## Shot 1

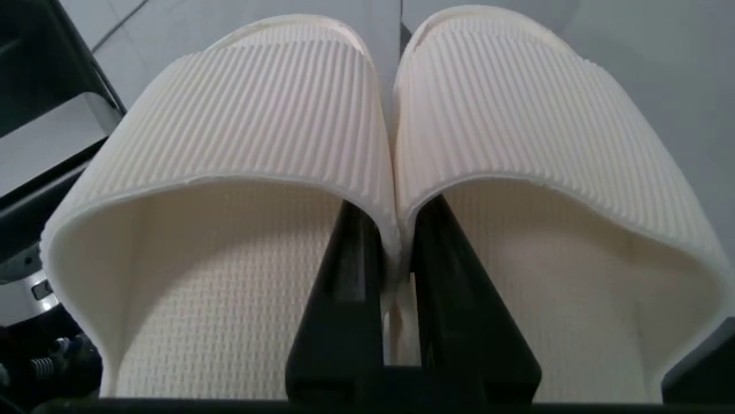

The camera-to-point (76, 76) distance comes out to 33.0 cm.
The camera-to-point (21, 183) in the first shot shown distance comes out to 31.1 cm.
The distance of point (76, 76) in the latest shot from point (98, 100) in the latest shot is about 2.8 cm.
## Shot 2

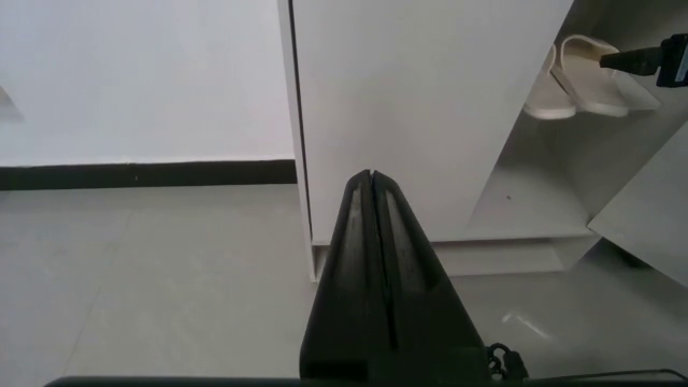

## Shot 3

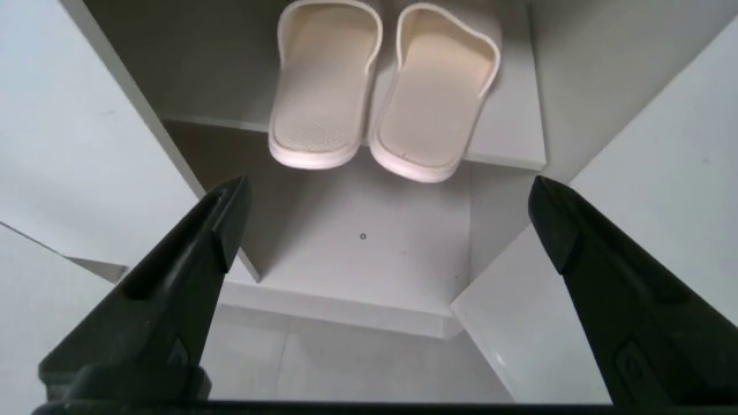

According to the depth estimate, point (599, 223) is 9.6 cm from the camera.
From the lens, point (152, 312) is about 7.2 cm away.
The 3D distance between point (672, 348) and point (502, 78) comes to 30.1 cm.
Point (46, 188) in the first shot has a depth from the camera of 31.5 cm.
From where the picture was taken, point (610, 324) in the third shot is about 8.7 cm away.
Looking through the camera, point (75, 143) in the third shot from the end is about 31.3 cm away.
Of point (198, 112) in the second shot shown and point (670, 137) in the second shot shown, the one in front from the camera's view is point (670, 137) in the second shot shown.
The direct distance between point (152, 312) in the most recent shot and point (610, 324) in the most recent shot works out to 9.9 cm.
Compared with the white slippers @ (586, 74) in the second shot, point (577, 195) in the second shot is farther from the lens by 13.0 cm.
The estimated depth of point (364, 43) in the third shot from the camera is 32.7 cm.
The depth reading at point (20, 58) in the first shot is 32.3 cm.
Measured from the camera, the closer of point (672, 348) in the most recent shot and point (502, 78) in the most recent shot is point (672, 348) in the most recent shot.
